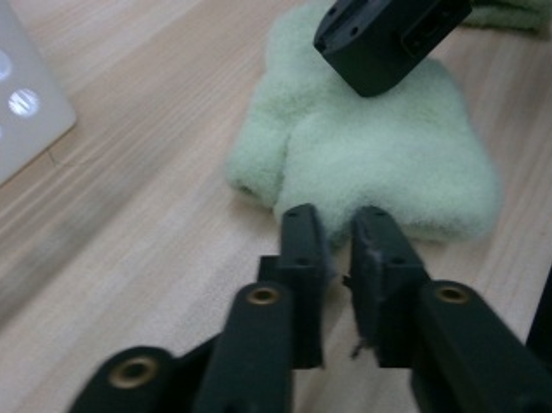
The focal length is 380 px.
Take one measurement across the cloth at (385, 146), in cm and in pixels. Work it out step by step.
Real size ≈ 8.0 cm
Opposite edges: (258, 90), (501, 197)
Apparent size = sqrt((501 - 258)^2 + (197 - 90)^2) = 266 px
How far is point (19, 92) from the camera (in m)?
0.12
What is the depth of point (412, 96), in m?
0.11
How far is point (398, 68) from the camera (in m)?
0.10
